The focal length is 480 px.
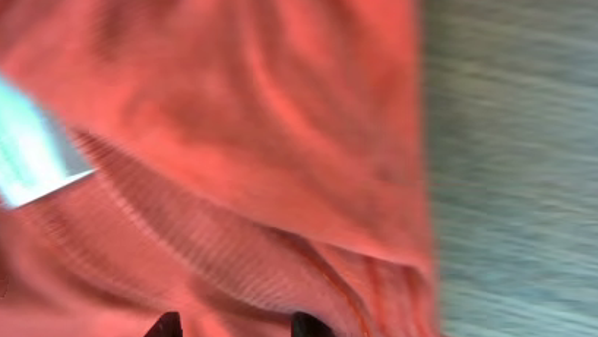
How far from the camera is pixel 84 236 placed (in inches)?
5.76

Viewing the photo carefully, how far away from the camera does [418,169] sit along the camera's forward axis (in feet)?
0.45

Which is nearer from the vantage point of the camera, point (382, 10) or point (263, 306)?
point (382, 10)

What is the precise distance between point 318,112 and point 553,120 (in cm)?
6.2

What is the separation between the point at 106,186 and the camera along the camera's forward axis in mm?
140

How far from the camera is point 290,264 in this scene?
14.0cm

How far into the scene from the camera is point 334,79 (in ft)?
0.42

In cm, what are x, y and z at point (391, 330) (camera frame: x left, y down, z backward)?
(-2.8, 4.9, -14.9)

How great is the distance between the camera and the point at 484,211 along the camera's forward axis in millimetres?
142

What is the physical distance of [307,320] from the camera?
0.288 ft

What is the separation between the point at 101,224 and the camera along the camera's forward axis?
0.474 feet

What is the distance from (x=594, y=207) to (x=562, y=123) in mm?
27

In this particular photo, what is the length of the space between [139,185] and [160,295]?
0.04 m

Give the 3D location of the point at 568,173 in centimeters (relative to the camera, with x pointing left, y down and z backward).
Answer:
(-7.3, 0.1, -13.7)

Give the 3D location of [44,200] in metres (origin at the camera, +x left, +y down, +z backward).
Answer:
(0.081, 0.010, -0.143)

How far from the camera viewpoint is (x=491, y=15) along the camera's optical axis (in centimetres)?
12.4

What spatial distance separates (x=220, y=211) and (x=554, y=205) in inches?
3.73

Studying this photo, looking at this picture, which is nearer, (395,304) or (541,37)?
(541,37)

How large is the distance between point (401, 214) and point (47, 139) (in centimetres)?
10.6

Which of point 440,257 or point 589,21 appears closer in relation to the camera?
point 589,21

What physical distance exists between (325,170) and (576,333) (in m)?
0.09
